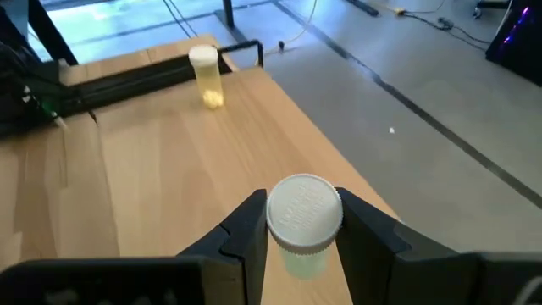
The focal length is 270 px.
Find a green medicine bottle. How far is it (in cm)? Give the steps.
Position in the image: (302, 222)
Opposite edges: (273, 238), (342, 208)
Size in the image = sqrt((342 - 273)^2 + (238 - 208)^2) = 75 px
Real size: about 2.5 cm
Depth = focal length * real size / size in the image = 270 * 2.5 / 75 = 9.0 cm
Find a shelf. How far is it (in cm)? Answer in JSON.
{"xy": [169, 161], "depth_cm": 24.8}
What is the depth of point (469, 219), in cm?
129.1
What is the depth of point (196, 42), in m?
0.675
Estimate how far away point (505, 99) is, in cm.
184.0
